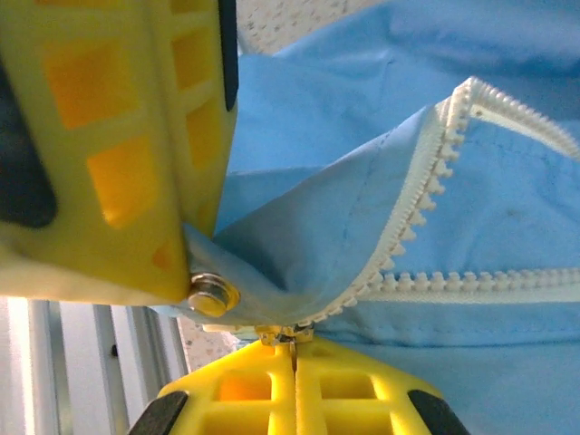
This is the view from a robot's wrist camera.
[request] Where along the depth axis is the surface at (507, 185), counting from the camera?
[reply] 3.4 inches
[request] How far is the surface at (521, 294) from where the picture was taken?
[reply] 3.1 inches
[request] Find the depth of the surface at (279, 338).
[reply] 3.2 inches
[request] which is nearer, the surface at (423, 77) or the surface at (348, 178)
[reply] The surface at (348, 178)
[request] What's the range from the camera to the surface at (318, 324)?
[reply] 3.3 inches
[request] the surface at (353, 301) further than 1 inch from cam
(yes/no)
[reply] Yes
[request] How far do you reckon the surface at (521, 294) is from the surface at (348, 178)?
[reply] 1.9 inches
